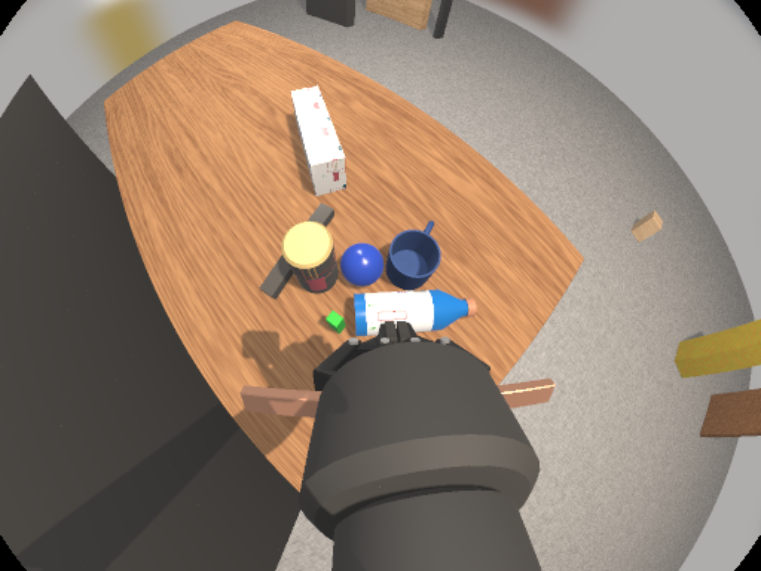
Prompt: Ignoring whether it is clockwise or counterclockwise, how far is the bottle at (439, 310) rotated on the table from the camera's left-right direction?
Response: 4 deg

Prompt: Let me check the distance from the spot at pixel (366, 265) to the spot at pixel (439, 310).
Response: 0.12 m

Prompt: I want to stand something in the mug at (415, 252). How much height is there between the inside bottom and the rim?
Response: 0.07 m

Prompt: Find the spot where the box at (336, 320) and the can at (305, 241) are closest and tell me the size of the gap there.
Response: 0.05 m

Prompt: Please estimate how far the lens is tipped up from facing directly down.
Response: 18 deg

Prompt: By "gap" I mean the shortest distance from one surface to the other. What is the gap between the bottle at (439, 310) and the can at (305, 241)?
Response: 0.04 m

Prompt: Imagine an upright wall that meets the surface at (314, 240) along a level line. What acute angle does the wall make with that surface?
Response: 90 deg

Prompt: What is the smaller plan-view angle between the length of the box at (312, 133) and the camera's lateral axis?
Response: 71 deg

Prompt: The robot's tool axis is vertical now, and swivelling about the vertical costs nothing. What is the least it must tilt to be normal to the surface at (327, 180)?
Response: 90 deg

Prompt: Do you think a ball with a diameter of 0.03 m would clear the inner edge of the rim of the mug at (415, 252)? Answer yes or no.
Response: Yes

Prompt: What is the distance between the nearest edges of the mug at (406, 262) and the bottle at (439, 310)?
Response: 0.01 m

